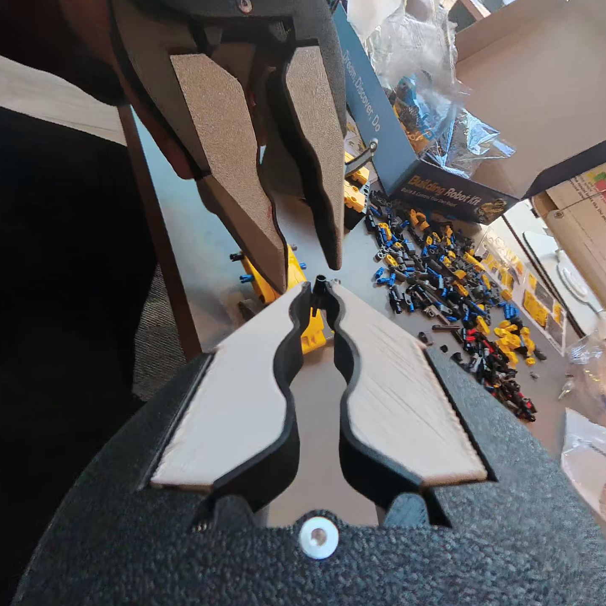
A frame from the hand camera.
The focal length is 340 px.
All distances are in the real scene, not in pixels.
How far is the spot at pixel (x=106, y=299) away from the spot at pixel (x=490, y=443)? Around 17.7 inches, point to point.
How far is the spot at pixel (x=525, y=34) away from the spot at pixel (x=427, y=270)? Around 20.6 inches, point to point.
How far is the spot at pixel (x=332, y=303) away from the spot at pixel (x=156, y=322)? Around 34.7 inches, point to point.
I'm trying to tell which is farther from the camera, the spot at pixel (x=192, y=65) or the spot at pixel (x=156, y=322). The spot at pixel (x=156, y=322) is the farther one.
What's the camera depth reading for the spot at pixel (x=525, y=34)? The spot at pixel (x=525, y=34) sits about 22.8 inches away.
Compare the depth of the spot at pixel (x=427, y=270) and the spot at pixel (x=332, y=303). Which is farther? Farther: the spot at pixel (x=427, y=270)
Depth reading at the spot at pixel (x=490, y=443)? Approximately 2.6 inches.
